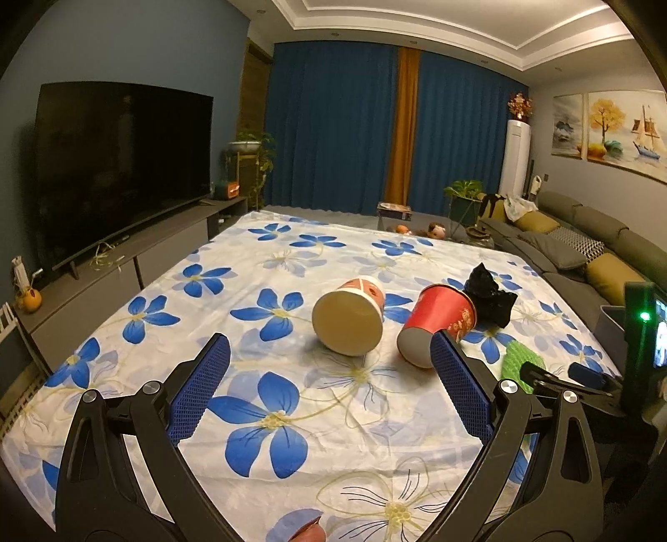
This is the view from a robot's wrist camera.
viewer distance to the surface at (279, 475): 131 mm
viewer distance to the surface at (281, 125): 2974 mm
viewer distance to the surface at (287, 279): 386 mm
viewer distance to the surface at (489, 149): 2698 mm
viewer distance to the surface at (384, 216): 1770 mm
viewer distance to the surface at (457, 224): 1311 mm
